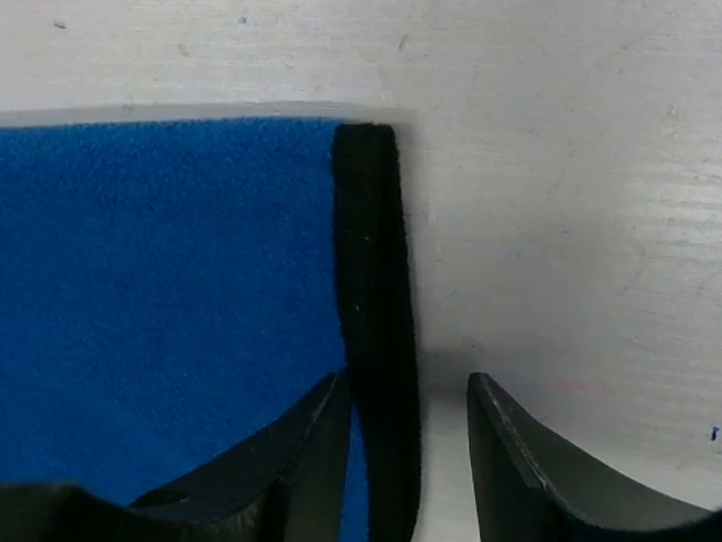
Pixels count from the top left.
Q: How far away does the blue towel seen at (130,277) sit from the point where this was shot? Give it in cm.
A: 15.6 cm
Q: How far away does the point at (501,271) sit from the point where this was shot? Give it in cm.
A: 13.3 cm
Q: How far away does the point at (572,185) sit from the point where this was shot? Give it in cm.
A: 12.1 cm
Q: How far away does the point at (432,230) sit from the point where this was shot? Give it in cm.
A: 13.5 cm
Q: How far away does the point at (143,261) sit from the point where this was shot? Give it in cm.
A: 15.4 cm
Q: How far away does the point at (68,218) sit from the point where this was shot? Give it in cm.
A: 15.4 cm
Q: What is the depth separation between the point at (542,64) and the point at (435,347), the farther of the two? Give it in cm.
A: 3.2 cm
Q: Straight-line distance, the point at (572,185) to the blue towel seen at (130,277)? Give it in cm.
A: 11.0 cm
